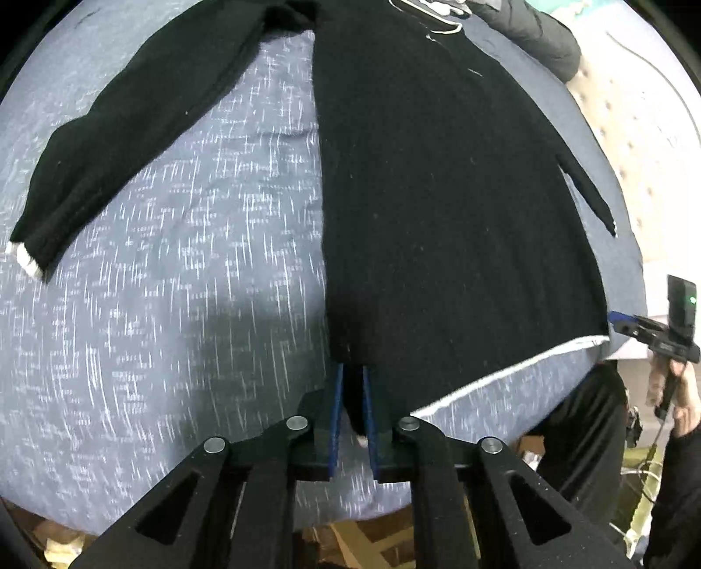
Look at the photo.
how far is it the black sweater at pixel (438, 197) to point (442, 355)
Approx. 4.8 inches.
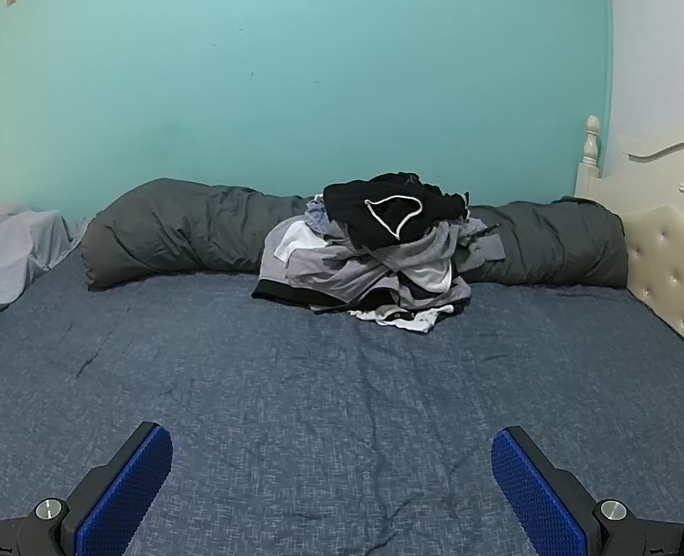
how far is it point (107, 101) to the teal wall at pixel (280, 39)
Approx. 26.3 inches.
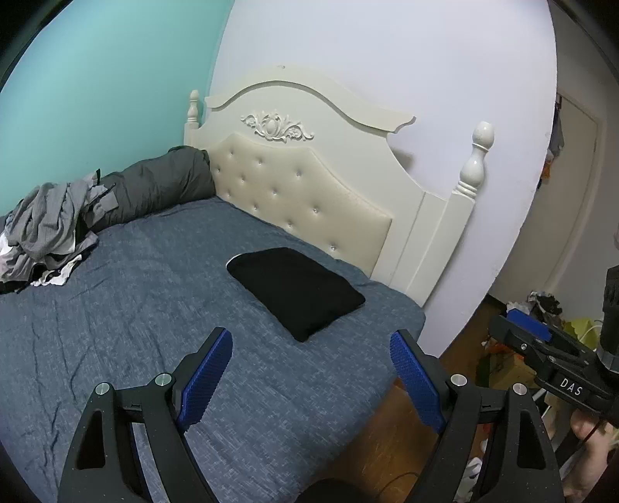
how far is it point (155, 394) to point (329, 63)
Approx. 38.0 inches.
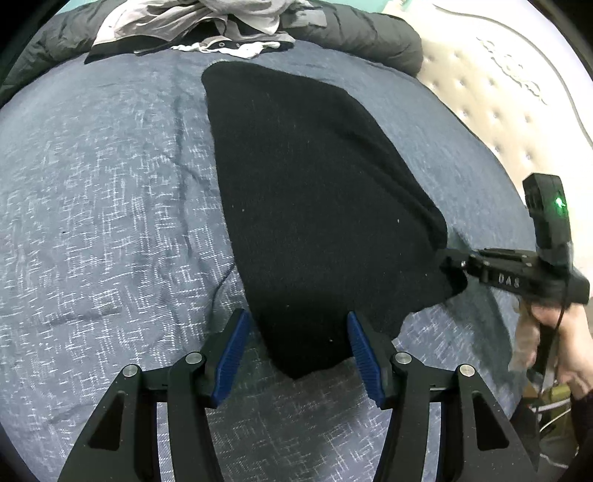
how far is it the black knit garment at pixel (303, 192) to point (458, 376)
Approx. 5.7 inches.
